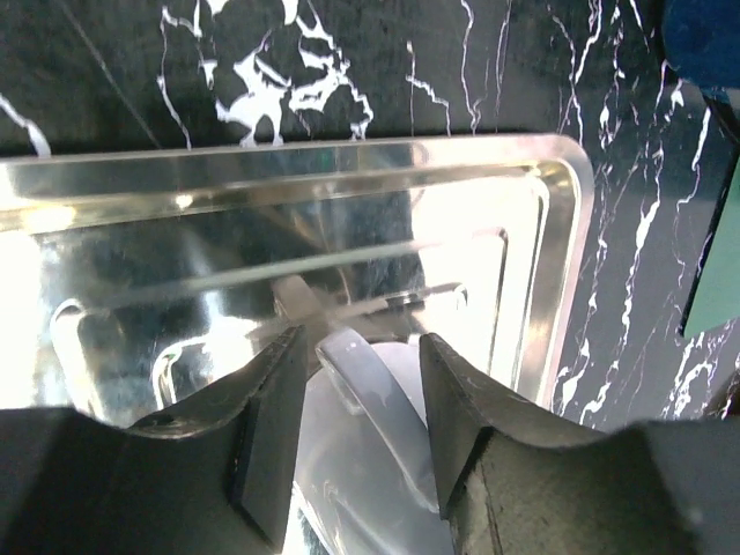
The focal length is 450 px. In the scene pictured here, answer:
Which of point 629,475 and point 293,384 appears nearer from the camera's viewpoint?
point 629,475

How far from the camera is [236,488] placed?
0.228 ft

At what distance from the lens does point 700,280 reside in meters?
0.317

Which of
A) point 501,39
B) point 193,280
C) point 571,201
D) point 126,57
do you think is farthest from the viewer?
point 571,201

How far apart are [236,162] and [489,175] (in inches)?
4.20

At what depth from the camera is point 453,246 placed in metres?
0.192

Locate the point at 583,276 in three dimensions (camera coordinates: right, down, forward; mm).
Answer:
(117, -3, 248)

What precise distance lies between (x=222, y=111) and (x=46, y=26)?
1.69 inches

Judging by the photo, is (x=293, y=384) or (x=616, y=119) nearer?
(x=293, y=384)

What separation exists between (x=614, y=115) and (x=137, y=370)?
0.756 feet

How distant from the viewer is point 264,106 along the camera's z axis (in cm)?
13.5

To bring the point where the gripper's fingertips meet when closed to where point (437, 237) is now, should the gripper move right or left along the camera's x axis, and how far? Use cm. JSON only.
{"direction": "right", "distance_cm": 2.9}

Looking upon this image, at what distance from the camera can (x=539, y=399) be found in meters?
0.255

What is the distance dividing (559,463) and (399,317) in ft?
0.478

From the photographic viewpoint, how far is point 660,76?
220 mm

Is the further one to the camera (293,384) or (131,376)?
(131,376)

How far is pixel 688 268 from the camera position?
12.03 inches

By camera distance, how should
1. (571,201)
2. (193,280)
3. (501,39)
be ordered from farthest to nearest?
(571,201)
(501,39)
(193,280)

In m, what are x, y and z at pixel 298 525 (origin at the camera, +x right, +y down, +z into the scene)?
(-0.034, 0.113, 0.207)

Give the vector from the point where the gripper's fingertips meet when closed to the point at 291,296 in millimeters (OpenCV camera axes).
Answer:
(-27, -14, 14)

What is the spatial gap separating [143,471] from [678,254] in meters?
0.333

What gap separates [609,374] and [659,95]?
6.95 inches

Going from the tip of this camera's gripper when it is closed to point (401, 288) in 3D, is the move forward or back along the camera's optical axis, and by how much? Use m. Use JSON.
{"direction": "forward", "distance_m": 0.037}

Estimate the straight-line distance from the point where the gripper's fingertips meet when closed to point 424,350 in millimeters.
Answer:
20

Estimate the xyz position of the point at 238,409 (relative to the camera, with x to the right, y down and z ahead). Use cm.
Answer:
(-2.4, 2.3, 8.0)

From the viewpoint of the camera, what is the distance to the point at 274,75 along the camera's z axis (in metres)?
0.134

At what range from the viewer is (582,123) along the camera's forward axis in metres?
0.204
